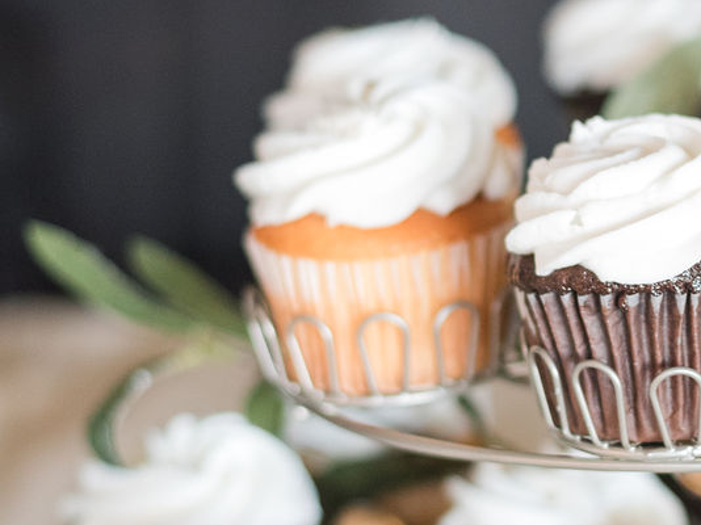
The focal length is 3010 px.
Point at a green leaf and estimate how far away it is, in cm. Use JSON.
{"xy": [99, 280], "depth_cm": 90.4}
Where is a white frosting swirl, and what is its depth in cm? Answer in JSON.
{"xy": [653, 200], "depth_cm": 71.5}
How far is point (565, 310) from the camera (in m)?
0.721
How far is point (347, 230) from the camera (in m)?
0.766
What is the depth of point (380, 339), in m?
0.775
